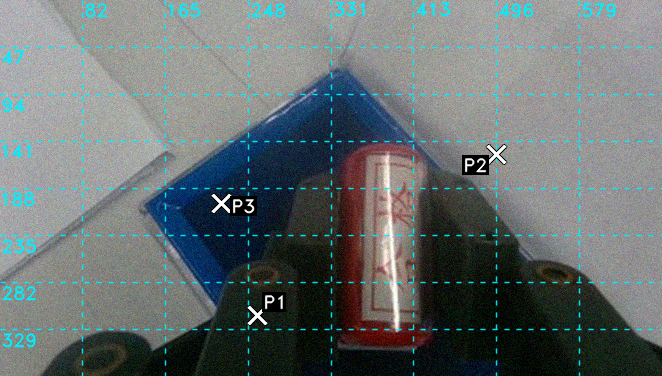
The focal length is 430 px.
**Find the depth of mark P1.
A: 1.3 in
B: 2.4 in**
B

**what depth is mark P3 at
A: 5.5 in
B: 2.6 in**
A

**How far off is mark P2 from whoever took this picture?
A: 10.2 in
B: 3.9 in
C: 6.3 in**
C

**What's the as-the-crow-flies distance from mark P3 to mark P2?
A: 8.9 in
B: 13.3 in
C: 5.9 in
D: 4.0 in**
D

